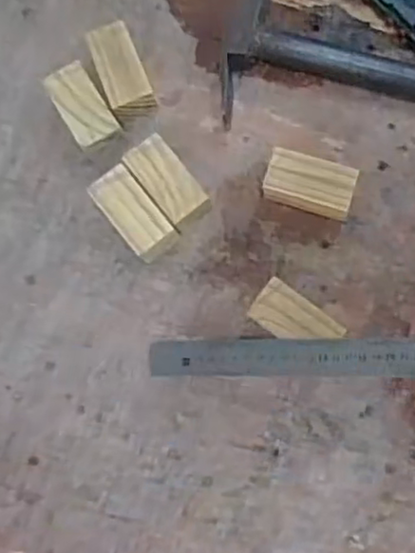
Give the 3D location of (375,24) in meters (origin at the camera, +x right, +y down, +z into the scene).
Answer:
(0.149, -0.225, 0.567)

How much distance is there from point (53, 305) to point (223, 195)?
16.7cm

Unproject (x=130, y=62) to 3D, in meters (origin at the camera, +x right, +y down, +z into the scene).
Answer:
(-0.062, -0.176, 0.545)

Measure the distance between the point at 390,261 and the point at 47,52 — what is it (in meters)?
0.354

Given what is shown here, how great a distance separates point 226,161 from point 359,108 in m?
0.125

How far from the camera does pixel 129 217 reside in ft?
1.750

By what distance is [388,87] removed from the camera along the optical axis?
0.548 metres

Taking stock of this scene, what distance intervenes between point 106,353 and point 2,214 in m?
0.149

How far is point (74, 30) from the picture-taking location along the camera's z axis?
603 mm

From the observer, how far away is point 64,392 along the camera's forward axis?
0.558 m

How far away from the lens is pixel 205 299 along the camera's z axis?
0.556 m

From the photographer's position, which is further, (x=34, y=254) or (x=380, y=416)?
(x=34, y=254)

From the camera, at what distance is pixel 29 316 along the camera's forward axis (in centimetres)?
56.9

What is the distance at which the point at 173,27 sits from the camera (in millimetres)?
590

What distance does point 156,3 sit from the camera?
59.2cm

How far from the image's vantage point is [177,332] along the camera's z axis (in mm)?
555

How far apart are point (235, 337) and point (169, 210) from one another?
0.381 ft

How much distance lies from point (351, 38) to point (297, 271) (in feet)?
0.714

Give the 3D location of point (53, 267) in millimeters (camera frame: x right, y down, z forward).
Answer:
(-127, -8, 572)
